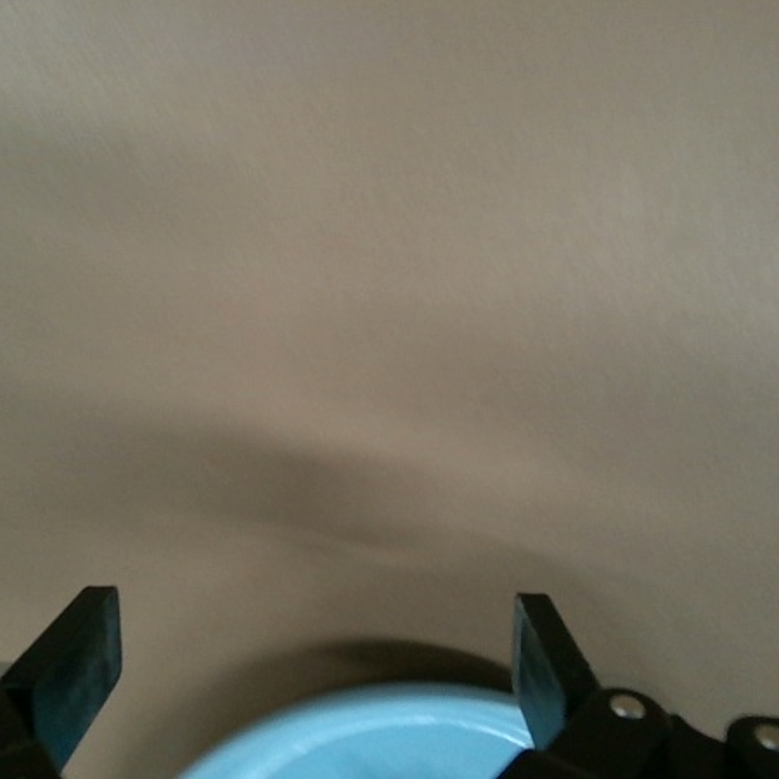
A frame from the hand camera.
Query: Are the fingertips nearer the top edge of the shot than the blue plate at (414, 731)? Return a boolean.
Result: True
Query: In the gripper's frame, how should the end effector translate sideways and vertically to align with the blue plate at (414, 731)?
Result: Right: 28 mm / down: 58 mm
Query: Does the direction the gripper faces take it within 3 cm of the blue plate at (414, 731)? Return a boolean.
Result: False
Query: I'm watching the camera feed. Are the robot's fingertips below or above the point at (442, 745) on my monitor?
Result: Above
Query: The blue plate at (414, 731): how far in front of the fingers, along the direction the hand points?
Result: 46 mm
